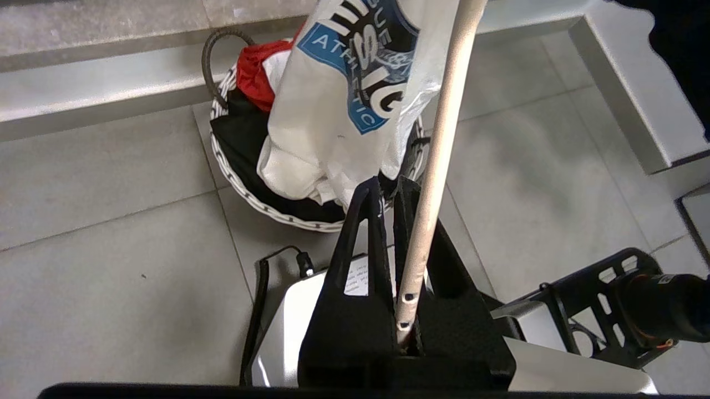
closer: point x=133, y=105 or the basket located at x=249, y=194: The basket located at x=249, y=194
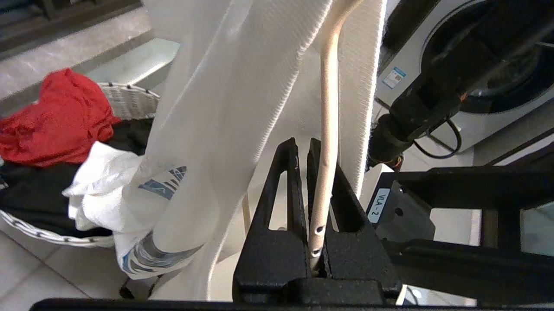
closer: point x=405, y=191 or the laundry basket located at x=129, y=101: Point x=405, y=191
